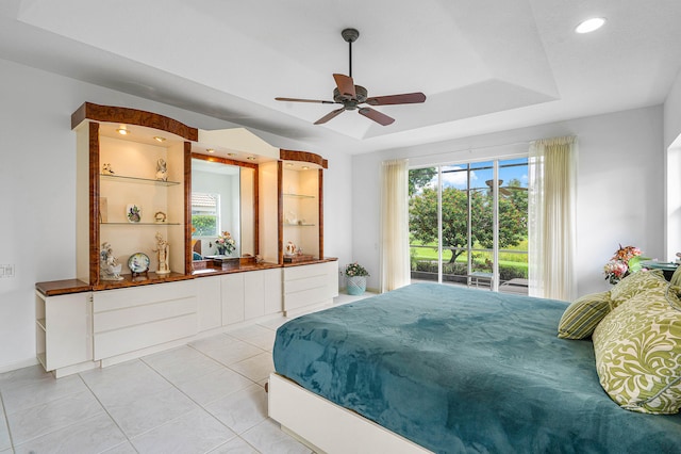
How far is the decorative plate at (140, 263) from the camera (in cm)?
361.5
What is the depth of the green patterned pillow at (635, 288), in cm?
191.2
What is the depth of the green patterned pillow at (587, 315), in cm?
190.3
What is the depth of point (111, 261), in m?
3.355
